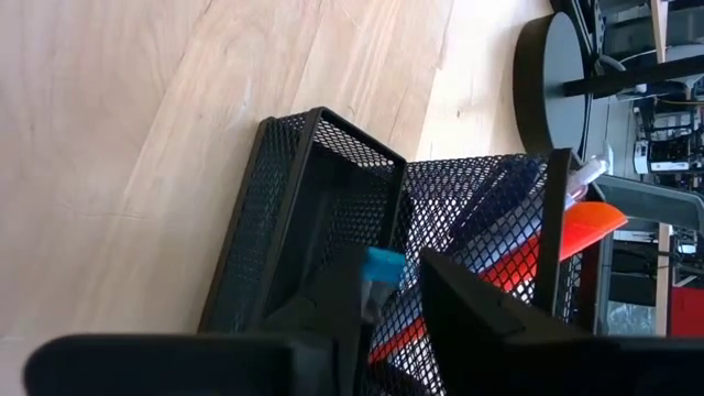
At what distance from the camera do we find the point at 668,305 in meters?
1.859

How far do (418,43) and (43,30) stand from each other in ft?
0.581

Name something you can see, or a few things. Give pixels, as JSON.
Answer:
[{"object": "thin blue-tipped pen", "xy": [383, 267]}]

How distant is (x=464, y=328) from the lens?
7.1 cm

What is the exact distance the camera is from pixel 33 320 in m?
0.092

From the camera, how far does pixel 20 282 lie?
0.296ft

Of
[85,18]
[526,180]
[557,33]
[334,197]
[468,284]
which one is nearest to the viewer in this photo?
[468,284]

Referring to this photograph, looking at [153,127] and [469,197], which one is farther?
[469,197]

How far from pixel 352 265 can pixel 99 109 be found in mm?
85

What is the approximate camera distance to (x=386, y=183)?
16.2cm

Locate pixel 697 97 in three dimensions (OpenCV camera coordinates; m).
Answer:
(4.956, -1.457, 5.044)

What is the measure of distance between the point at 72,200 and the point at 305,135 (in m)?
0.069

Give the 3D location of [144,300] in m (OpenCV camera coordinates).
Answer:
(-0.066, 0.032, 0.111)

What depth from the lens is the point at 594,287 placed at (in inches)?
5.15

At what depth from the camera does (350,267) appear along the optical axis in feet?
0.289

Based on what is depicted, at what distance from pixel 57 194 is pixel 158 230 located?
0.092ft

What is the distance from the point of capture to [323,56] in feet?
0.524

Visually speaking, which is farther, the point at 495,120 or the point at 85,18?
the point at 495,120
